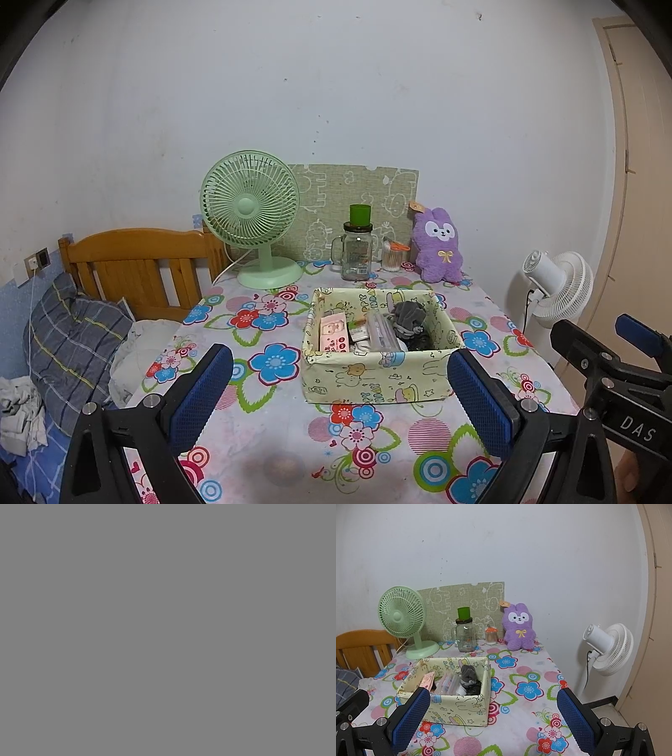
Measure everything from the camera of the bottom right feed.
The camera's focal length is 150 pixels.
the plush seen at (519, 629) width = 12.3 centimeters
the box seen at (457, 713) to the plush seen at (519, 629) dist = 44.6 centimeters
